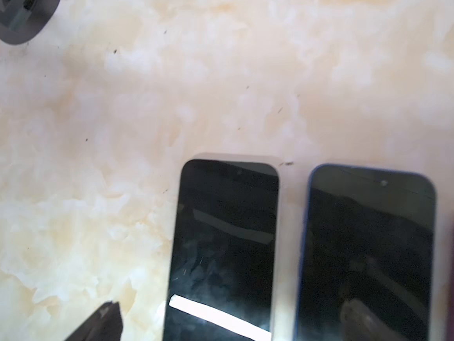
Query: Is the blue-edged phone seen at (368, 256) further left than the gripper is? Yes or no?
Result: No
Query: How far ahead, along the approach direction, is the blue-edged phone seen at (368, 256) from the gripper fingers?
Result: Along where the gripper points, the separation between its tips and the blue-edged phone seen at (368, 256) is 5.4 centimetres.
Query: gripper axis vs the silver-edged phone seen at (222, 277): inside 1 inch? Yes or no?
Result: No
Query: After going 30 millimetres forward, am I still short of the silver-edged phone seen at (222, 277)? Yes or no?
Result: Yes
